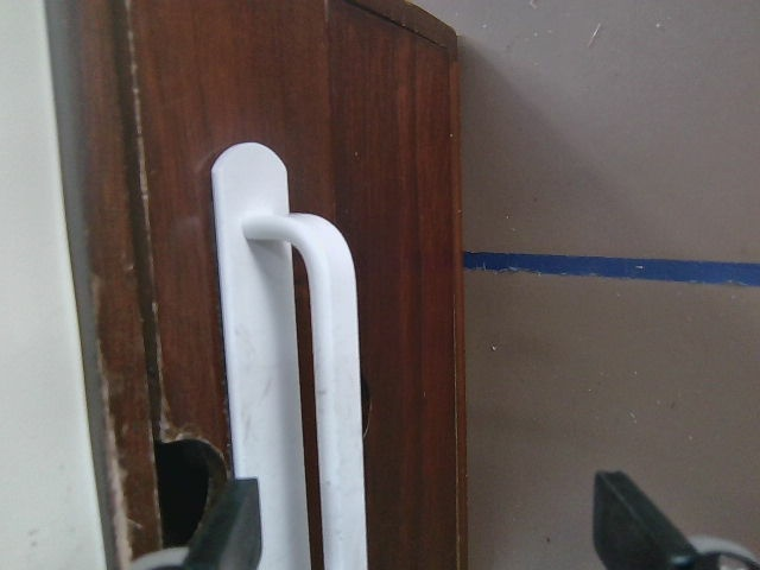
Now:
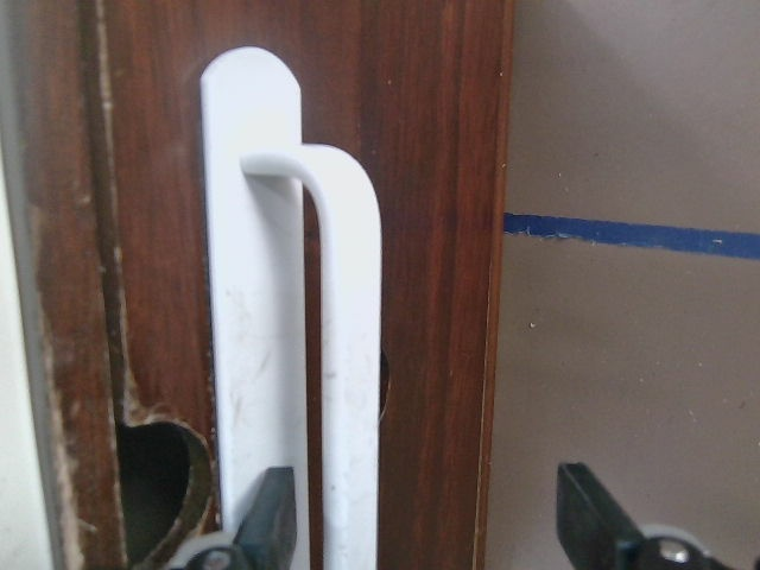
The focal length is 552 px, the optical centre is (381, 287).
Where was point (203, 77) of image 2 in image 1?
[213, 169]
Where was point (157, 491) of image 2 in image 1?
[185, 496]
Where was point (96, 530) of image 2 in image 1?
[141, 528]
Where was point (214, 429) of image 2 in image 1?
[229, 444]
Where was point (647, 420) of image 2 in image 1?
[597, 425]
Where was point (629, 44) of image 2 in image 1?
[555, 108]
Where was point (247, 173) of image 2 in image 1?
[248, 239]
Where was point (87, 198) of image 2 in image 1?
[131, 266]
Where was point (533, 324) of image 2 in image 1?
[495, 347]
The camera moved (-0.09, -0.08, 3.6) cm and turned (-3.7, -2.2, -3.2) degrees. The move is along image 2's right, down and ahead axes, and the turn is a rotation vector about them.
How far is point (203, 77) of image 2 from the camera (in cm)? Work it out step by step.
Same point in image 1: (213, 169)
Lens distortion: small
With the camera's turn undone = (213, 169) rotated by (3.7, 2.2, 3.2) degrees = (241, 124)
Parallax in y = 124 − 77 = 47 px
Pixels from centre = 124 − 287 = -163 px
Depth = (focal length × move down − pixels from centre × move ahead) ÷ parallax = (552 × (-0.08) − (-163) × 3.6) ÷ 47 = (-44.16 − (-586.8)) ÷ 47 = 542.64 ÷ 47 = 11.5 cm
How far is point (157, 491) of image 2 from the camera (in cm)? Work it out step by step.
Same point in image 1: (185, 496)
Lens distortion: small
With the camera's turn undone = (185, 496) rotated by (3.7, 2.2, 3.2) degrees = (202, 444)
Parallax in y = 444 − 491 = -47 px
Pixels from centre = 444 − 287 = 157 px
Depth = (focal length × move down − pixels from centre × move ahead) ÷ parallax = (552 × (-0.08) − 157 × 3.6) ÷ (-47) = (-44.16 − 565.2) ÷ (-47) = -609.36 ÷ (-47) = 13.0 cm
